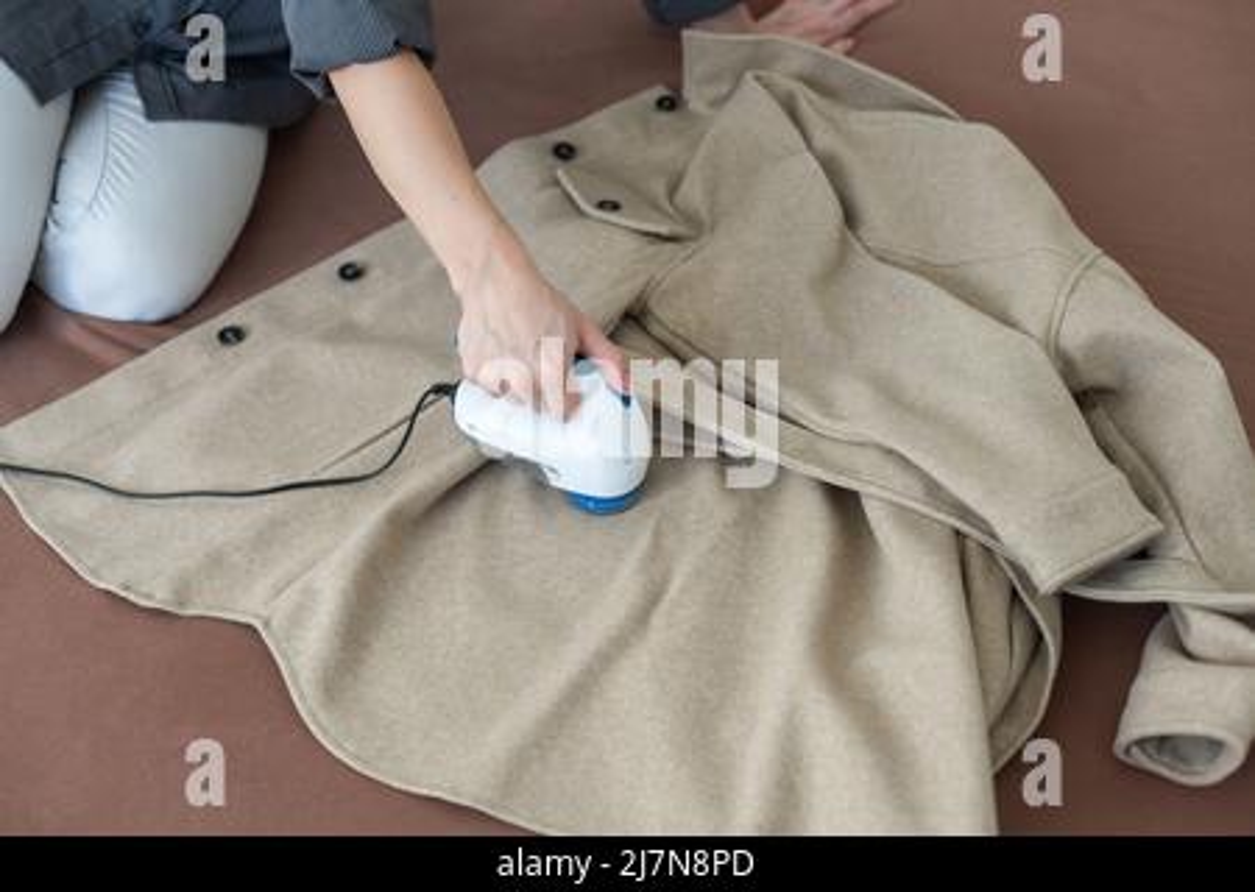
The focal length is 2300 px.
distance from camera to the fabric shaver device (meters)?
1.48 m.
